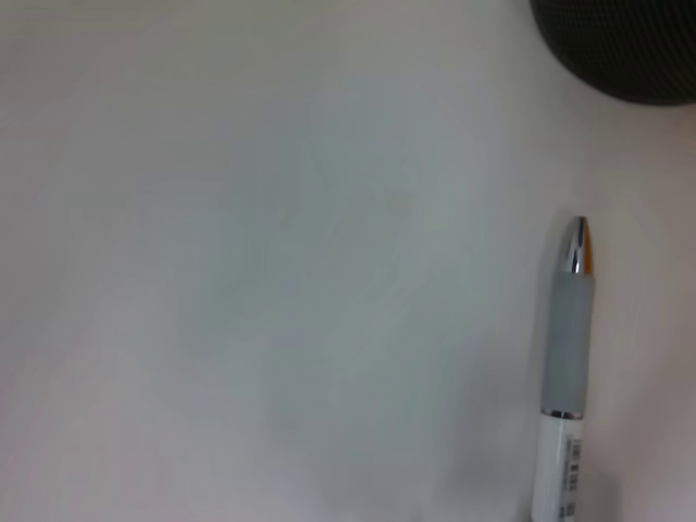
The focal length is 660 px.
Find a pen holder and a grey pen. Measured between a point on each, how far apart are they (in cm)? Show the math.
Pen holder: at (632, 48), depth ≈ 15.8 cm
Grey pen: at (557, 473), depth ≈ 18.8 cm
Offset across the image ≈ 11.1 cm
Depth offset = 18.8 - 15.8 = 3.0 cm
Distance = sqrt(offset across the image^2 + depth offset^2) = sqrt(11.1^2 + 3.0^2) = 11.5 cm
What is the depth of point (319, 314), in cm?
20.3
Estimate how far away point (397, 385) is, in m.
0.199
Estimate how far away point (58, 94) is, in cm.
21.9
